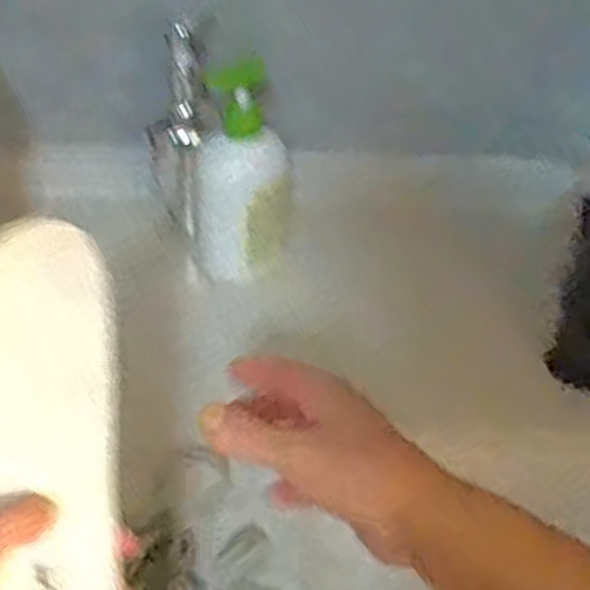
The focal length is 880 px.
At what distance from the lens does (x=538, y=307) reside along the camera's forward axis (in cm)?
91.9

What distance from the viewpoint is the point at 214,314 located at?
0.84 metres

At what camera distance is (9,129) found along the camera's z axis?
800 millimetres

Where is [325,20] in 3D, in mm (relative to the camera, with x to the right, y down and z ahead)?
(30, -267, 838)

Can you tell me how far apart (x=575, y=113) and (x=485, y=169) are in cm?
10.2

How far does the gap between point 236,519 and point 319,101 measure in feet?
1.48

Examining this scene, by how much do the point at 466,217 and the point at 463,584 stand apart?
1.911 feet

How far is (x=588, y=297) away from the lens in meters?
0.77

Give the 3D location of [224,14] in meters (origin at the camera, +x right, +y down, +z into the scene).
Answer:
(-0.064, -0.258, 0.789)

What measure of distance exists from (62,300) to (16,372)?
0.04 m

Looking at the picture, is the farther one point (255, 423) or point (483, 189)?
point (483, 189)

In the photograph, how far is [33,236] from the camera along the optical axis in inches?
16.14

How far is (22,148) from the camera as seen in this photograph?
0.81 m

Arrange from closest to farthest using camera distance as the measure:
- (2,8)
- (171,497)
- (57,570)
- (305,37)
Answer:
1. (57,570)
2. (171,497)
3. (2,8)
4. (305,37)

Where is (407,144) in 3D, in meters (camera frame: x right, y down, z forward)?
(0.114, -0.154, 0.892)

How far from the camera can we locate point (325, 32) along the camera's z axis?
842 millimetres

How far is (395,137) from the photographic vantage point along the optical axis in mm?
889

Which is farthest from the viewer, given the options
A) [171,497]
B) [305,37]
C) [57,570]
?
[305,37]

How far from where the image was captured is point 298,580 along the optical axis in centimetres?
57.6

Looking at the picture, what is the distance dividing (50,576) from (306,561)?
0.24 metres

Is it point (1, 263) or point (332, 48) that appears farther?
point (332, 48)

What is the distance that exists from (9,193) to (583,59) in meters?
0.55

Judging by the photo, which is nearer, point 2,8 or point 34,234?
point 34,234
